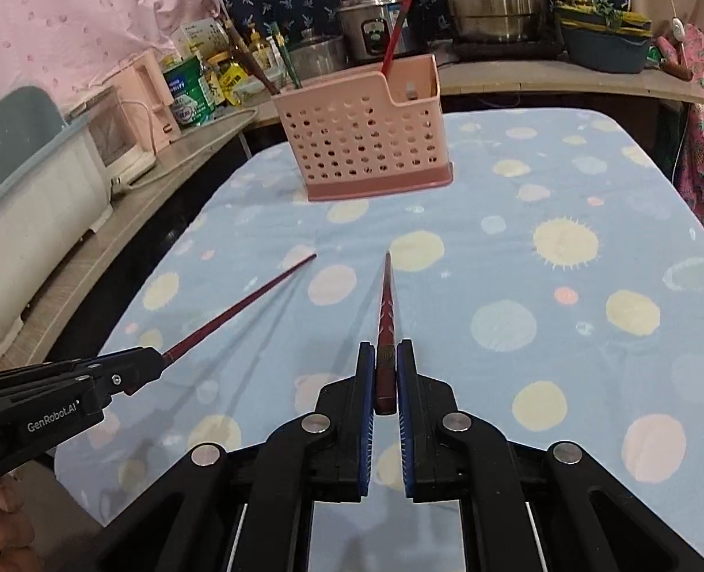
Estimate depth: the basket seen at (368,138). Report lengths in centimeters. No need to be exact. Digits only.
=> 37
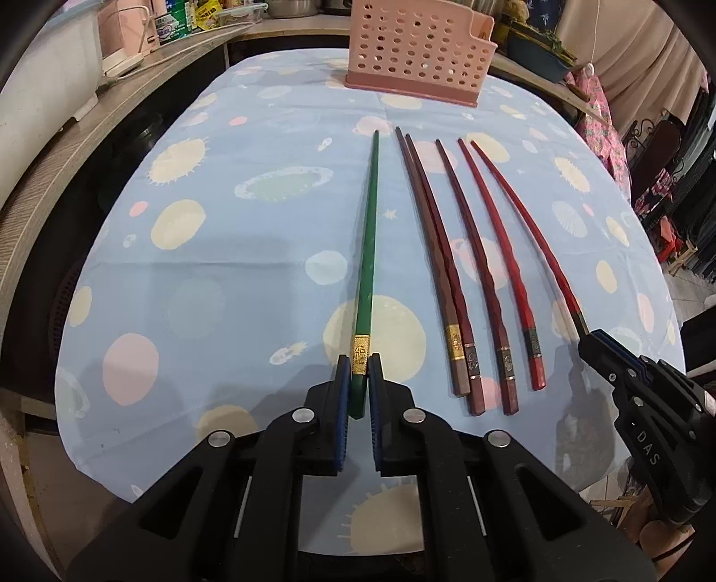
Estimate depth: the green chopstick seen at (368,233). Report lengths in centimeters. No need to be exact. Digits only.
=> 17
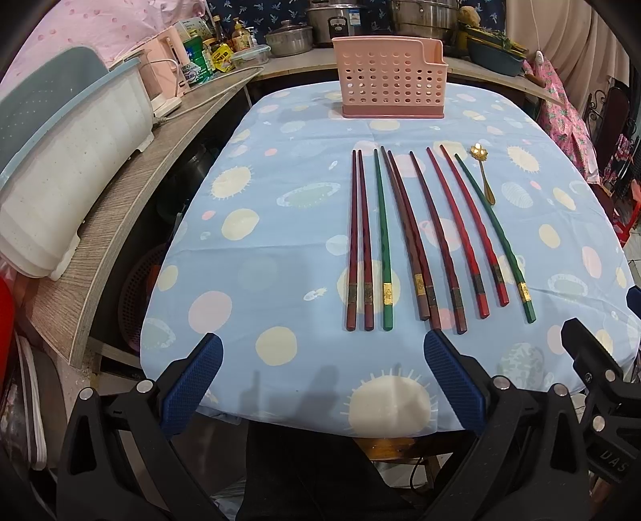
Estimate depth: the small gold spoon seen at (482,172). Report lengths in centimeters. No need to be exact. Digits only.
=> 26
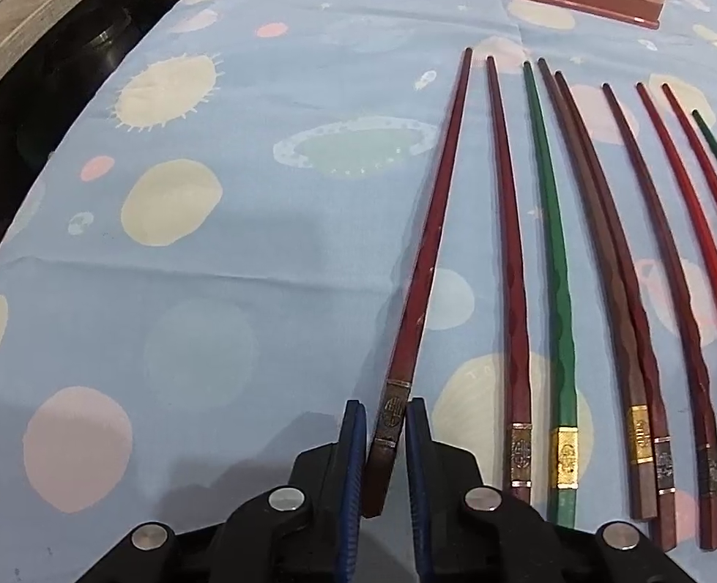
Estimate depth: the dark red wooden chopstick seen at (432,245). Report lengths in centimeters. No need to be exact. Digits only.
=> 16
